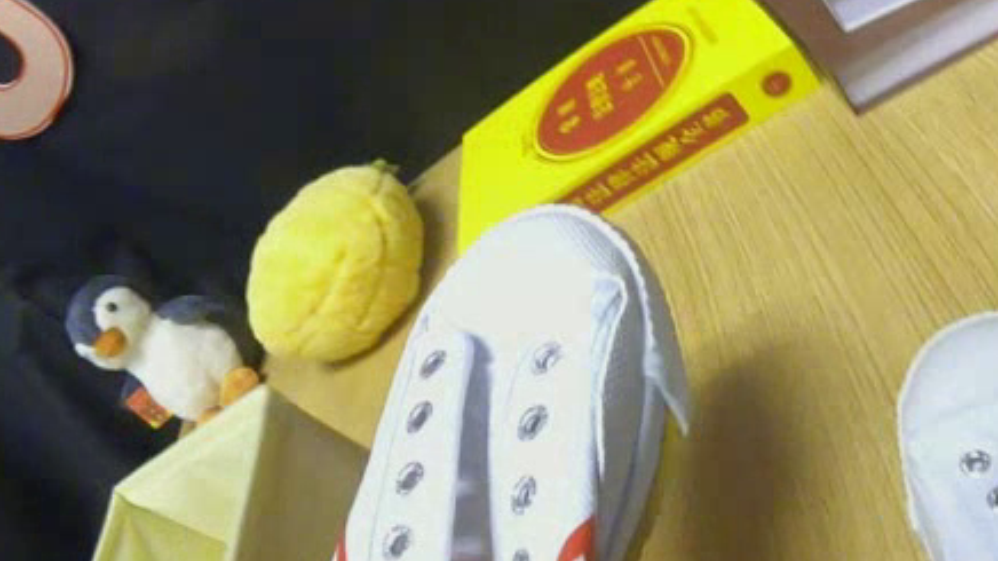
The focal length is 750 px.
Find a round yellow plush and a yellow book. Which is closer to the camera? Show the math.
Round yellow plush: pixel (339, 253), depth ≈ 53.4 cm
Yellow book: pixel (694, 69), depth ≈ 43.2 cm
Comparison: 43.2 < 53.4
Answer: yellow book
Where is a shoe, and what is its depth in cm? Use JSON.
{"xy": [452, 500], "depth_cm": 15.8}
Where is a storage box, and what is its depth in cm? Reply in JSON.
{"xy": [186, 550], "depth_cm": 39.4}
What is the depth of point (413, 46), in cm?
71.2
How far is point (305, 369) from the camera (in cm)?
67.8
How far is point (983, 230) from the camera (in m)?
0.29
